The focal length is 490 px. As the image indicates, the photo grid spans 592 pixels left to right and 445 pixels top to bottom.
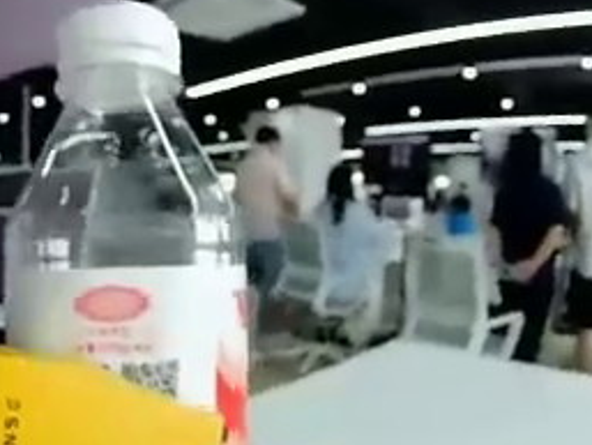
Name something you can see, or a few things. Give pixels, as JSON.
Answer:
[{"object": "clear water bottle", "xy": [134, 370]}]

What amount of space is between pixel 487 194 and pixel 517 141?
359 millimetres

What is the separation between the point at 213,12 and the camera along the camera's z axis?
3199 millimetres

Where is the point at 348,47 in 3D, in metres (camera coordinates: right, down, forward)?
(0.577, -1.619, 4.419)

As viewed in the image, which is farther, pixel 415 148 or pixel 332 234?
pixel 415 148

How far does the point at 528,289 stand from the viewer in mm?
2281

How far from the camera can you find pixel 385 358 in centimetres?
102.6

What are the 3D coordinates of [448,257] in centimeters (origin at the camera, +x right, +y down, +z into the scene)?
(77.9, 15.8, 238.8)

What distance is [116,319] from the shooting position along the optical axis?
3.22 inches

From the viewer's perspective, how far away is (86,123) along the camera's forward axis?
98 mm

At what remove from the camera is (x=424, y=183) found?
3.43 meters

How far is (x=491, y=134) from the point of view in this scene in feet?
9.53

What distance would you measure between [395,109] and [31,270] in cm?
572.3

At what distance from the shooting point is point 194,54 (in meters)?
4.54

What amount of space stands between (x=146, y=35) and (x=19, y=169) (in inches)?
26.46

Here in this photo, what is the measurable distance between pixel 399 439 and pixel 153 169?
0.65 m

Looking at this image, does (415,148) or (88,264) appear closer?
(88,264)
